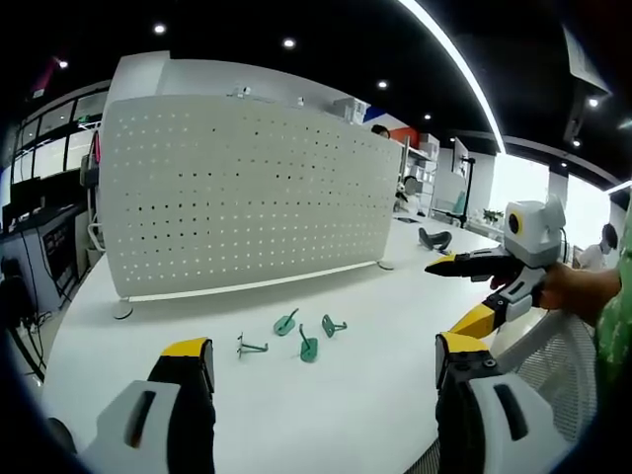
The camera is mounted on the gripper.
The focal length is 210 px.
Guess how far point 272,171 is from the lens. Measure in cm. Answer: 36.4 cm
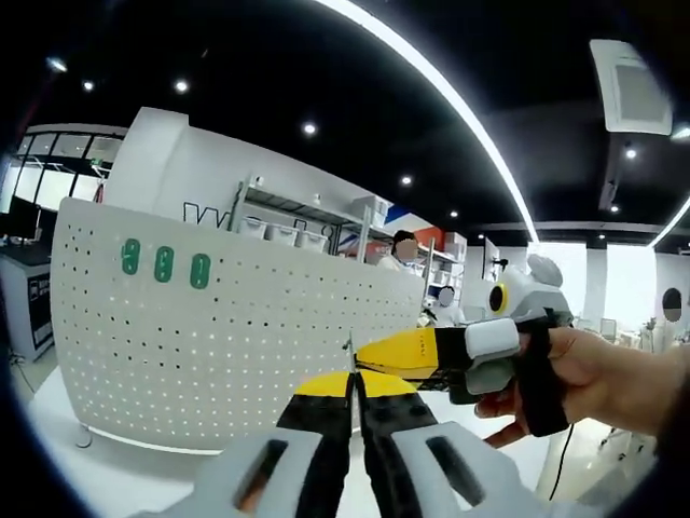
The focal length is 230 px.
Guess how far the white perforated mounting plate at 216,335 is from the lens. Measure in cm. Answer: 25.6 cm
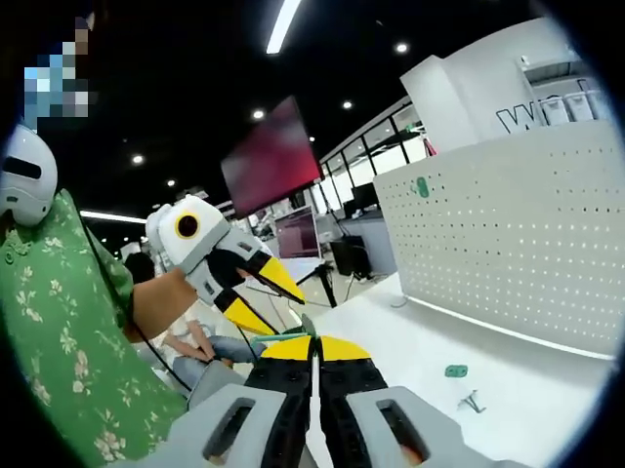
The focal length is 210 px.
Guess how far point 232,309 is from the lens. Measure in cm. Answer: 15.5 cm
